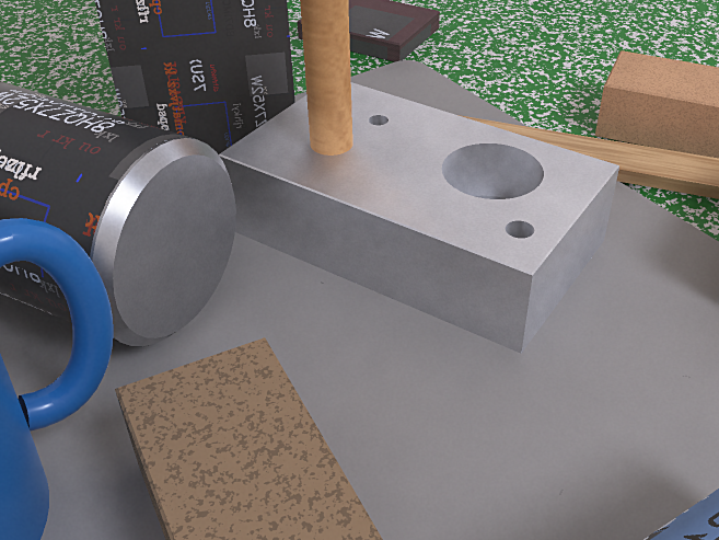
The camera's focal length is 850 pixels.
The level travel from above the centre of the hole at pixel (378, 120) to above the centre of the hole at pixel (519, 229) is 8.1 centimeters.
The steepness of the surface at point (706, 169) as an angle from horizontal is 0°.
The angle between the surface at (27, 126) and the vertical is 82°.
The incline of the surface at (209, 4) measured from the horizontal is 90°.
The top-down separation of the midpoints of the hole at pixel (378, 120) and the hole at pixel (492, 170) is 5.2 centimeters.
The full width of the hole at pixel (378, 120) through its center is 0.8 centimeters.
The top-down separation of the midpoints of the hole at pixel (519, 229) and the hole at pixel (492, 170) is 3.4 centimeters.
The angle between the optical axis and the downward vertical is 50°.
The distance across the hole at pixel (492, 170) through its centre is 3.5 centimeters.
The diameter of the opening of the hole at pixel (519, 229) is 0.9 centimeters.
